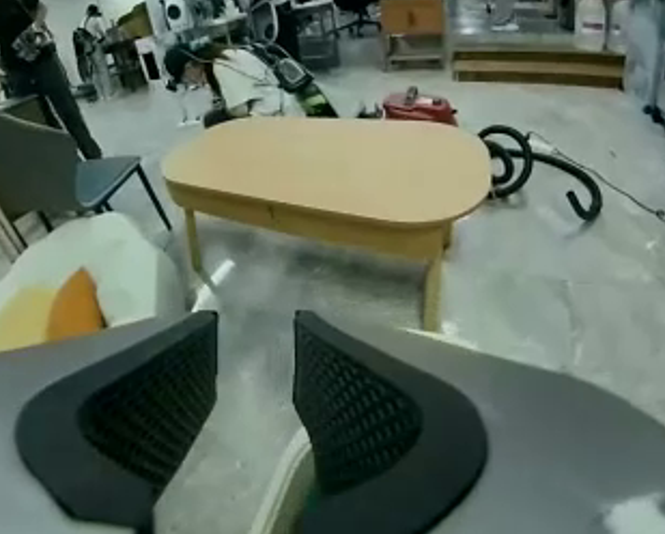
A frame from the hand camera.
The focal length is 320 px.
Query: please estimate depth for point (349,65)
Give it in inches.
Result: The camera is 125.7 in from point (349,65).
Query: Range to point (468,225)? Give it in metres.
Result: Close to 1.274 m.
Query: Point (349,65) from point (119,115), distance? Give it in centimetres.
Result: Straight line: 288.7 cm.
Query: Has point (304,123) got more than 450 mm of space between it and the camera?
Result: yes
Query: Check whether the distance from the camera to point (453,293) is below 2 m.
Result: yes
